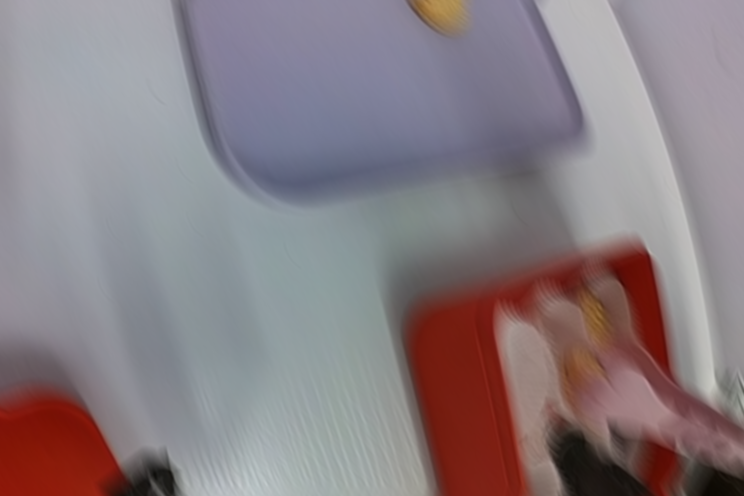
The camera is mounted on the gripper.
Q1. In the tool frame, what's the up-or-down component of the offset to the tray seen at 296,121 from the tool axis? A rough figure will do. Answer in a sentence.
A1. The tray seen at 296,121 is 50 mm up.

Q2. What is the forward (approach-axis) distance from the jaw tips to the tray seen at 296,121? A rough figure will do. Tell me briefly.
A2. The tray seen at 296,121: 164 mm.

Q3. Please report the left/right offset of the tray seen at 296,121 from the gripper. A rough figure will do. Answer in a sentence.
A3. My estimate is 40 mm left.

